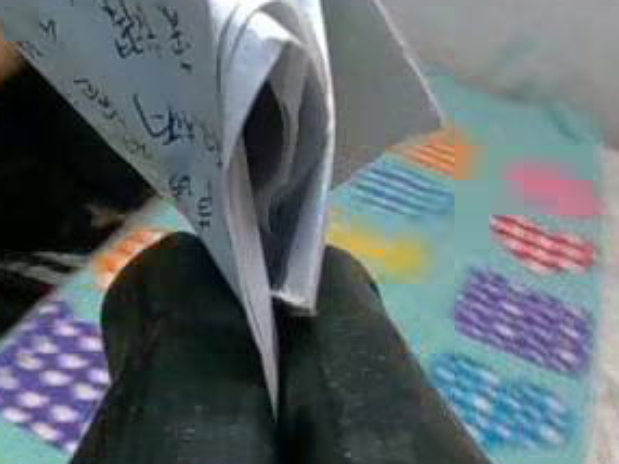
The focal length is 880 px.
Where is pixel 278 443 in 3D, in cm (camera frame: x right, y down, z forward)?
(-0.3, 1.6, 6.8)

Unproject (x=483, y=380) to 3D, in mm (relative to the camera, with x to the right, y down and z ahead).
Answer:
(149, 130, 792)

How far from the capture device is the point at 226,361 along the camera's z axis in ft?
0.22

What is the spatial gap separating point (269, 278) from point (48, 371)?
0.60m

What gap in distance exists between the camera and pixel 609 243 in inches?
43.14

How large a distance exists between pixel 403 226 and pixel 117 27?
0.91 meters

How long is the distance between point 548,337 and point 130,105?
833 millimetres

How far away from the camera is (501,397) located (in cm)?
77.8

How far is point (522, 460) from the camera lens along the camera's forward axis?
714 millimetres

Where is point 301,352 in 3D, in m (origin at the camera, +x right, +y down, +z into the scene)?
(-0.001, 0.010, 0.071)

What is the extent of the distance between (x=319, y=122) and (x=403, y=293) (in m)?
0.81

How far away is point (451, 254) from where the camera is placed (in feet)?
3.18

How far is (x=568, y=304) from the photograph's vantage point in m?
0.94

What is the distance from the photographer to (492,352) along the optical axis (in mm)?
833

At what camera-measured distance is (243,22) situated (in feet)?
0.24

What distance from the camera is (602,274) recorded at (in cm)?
102.6

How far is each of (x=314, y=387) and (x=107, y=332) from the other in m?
0.03

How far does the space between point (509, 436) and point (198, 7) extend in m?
0.70
